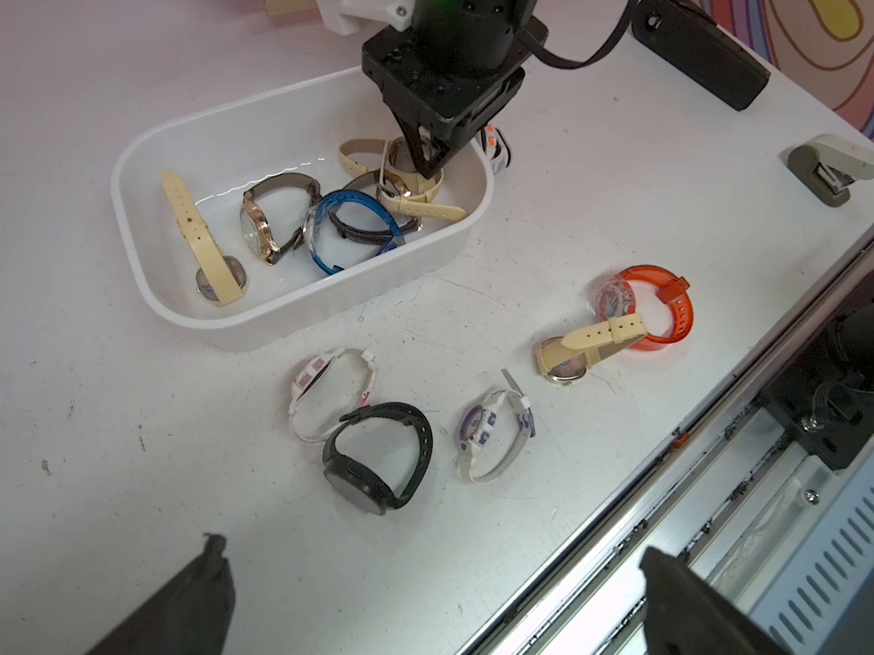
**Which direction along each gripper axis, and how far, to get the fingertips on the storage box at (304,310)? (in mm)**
left by 82, down by 27 and forward by 197

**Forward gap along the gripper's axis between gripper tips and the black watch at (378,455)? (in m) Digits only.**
0.164

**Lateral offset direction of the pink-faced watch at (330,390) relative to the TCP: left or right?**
left

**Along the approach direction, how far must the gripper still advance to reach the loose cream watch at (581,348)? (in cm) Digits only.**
18.7

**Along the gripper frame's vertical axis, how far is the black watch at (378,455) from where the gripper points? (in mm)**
down by 113

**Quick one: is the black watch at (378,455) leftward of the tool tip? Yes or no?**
yes

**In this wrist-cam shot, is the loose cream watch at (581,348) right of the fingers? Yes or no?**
yes

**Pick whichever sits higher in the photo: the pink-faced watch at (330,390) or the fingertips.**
the pink-faced watch at (330,390)

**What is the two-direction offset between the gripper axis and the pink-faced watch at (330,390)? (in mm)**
left by 71 and down by 84

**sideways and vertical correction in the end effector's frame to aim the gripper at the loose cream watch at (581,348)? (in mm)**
right by 100 and down by 48

